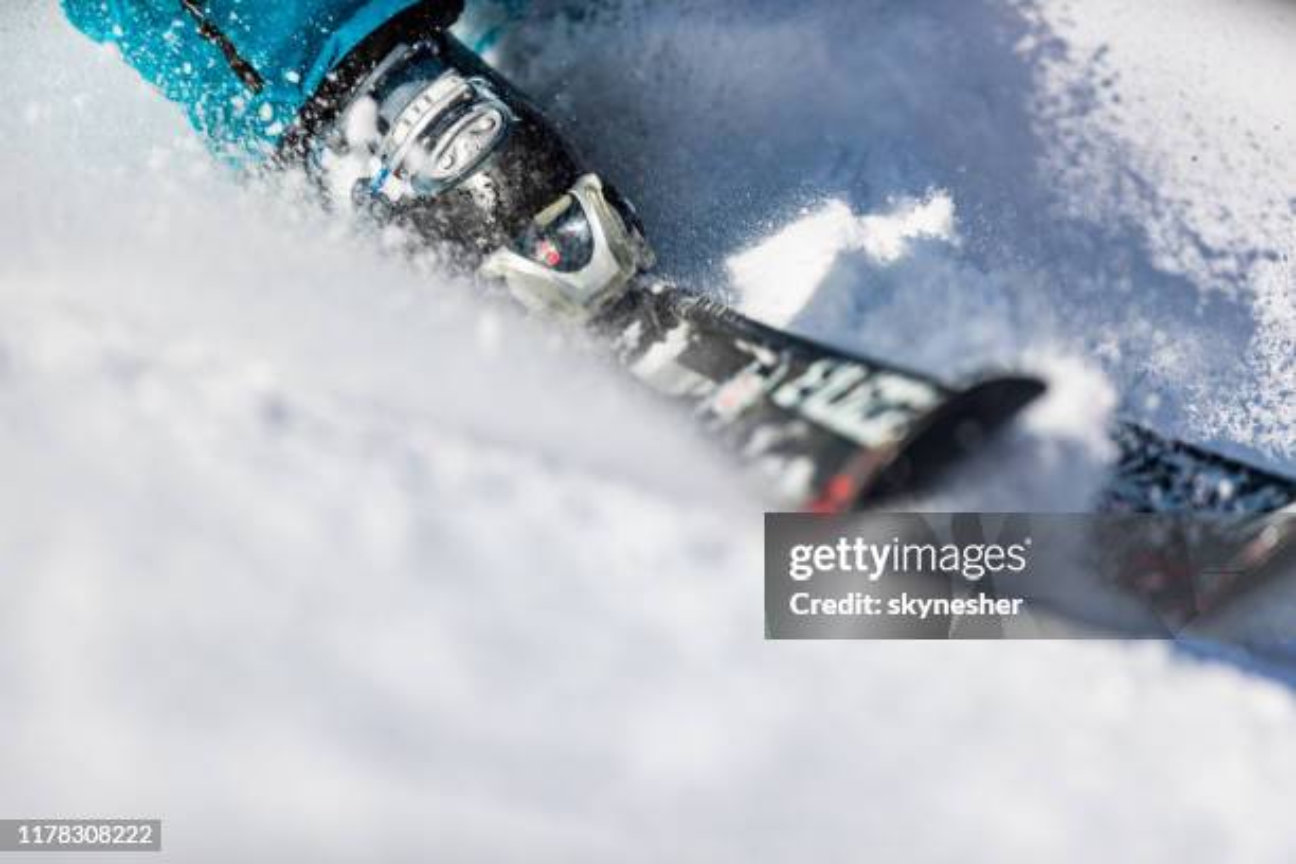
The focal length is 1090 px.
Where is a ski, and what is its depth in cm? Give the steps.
Location: (807, 399)
Edge pixels: (596, 327), (973, 450)
Size in pixels = sqrt((973 - 596)**2 + (450 - 327)**2) = 397 px
Real size ~ 32.0 cm
Distance = focal length * real size / size in pixels = 1090 * 32.0 / 397 = 87.9 cm
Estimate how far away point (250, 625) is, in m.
0.798
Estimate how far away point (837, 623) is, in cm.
89.0
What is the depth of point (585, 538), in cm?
89.1
